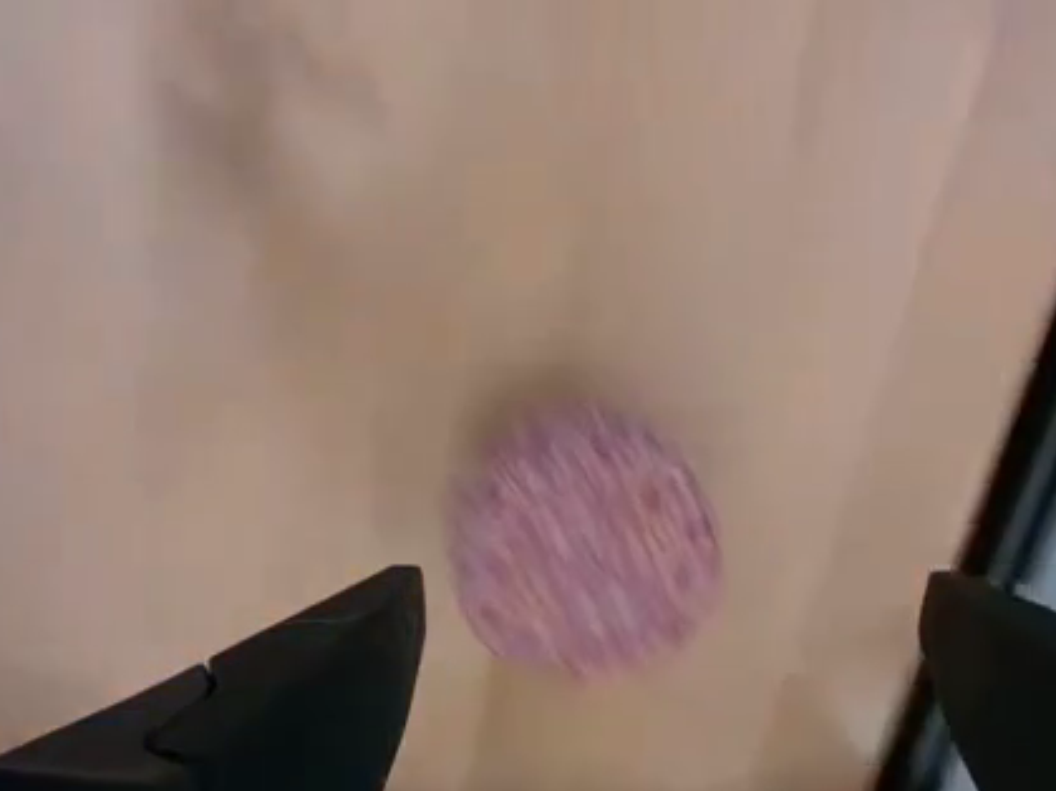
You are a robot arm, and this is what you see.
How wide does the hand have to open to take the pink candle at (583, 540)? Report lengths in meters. 0.062 m
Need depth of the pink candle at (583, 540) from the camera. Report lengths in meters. 0.183 m
